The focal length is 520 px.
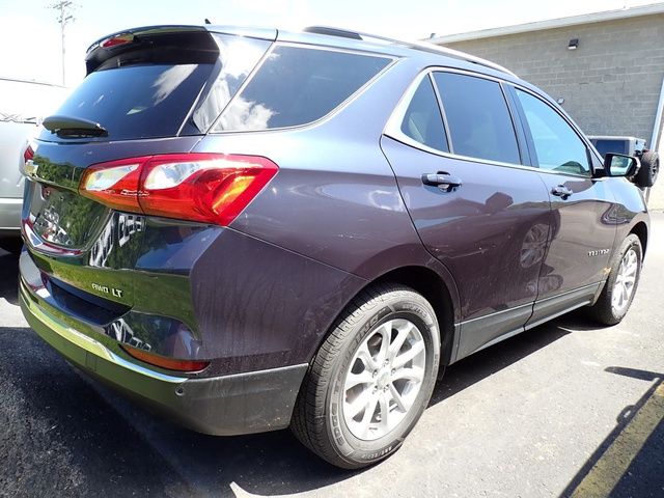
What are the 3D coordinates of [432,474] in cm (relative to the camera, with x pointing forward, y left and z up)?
(229, -44, -99)

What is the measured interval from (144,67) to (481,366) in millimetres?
2675

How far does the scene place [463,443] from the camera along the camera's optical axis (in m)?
2.53

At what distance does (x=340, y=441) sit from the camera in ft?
6.97

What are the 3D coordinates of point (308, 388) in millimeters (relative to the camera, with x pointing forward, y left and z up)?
(2002, 90, -536)

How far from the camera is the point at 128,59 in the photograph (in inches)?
90.7

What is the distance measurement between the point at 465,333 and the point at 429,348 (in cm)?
28

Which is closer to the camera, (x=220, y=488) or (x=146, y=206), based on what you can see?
(x=146, y=206)

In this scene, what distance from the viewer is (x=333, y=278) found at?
1920 mm

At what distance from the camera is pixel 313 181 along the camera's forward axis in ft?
6.14

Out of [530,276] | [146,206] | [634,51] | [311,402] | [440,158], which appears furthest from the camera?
[634,51]

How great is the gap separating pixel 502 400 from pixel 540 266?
812 millimetres

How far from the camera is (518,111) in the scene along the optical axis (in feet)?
10.3

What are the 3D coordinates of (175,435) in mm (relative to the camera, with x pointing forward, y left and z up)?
(2500, 749, -894)

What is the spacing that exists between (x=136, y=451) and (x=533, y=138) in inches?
110

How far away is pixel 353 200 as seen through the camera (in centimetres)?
197

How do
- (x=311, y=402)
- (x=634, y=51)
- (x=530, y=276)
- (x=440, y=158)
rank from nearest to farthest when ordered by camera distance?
(x=311, y=402) < (x=440, y=158) < (x=530, y=276) < (x=634, y=51)

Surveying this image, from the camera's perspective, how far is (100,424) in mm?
2520

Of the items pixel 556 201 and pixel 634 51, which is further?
pixel 634 51

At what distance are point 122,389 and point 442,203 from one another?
4.90 ft

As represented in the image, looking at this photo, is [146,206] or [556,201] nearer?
[146,206]

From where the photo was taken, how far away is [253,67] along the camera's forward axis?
1894 mm

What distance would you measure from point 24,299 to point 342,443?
62.1 inches
